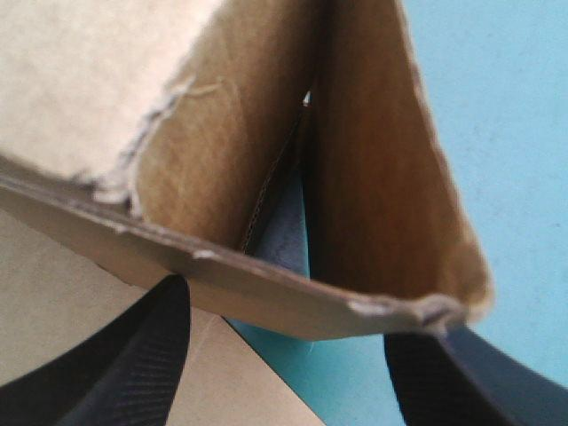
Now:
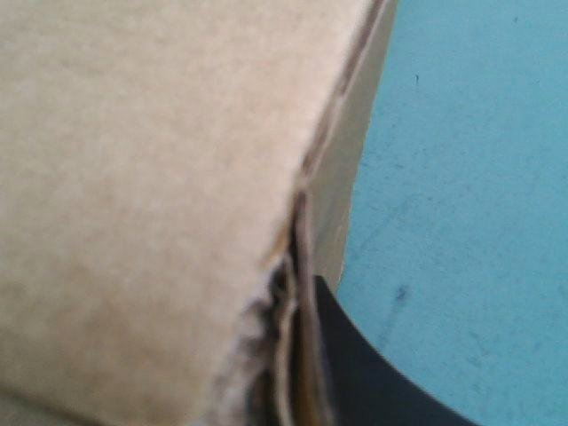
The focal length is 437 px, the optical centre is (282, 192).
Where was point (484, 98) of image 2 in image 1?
out of view
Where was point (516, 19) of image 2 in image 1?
out of view
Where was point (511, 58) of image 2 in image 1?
out of view
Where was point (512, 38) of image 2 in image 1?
out of view
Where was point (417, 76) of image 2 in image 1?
out of view
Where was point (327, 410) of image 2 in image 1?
on the gripper
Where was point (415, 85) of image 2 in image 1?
out of view
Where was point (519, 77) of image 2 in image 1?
out of view
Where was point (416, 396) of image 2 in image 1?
on the gripper
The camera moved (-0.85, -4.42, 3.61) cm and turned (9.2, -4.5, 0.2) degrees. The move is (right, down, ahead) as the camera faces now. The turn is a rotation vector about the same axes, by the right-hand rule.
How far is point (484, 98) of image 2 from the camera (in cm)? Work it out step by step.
Same point in image 1: out of view, so can't triangulate
Estimated depth: about 27.5 cm
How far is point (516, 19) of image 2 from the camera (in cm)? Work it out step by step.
Same point in image 1: out of view, so can't triangulate
Estimated depth: about 29.9 cm
